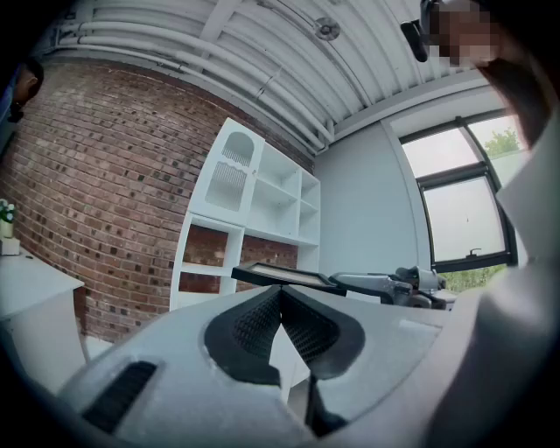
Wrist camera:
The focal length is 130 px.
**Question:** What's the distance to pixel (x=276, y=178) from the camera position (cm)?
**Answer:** Approximately 123.1 cm.

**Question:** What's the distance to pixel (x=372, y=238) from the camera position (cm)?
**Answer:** Approximately 109.2 cm.

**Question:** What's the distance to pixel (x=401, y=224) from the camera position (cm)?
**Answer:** Approximately 92.7 cm.

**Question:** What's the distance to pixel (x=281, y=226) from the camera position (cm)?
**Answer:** Approximately 108.4 cm.

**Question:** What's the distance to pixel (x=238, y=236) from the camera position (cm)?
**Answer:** Approximately 69.9 cm.

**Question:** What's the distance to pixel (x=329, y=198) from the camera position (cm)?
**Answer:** Approximately 155.8 cm.

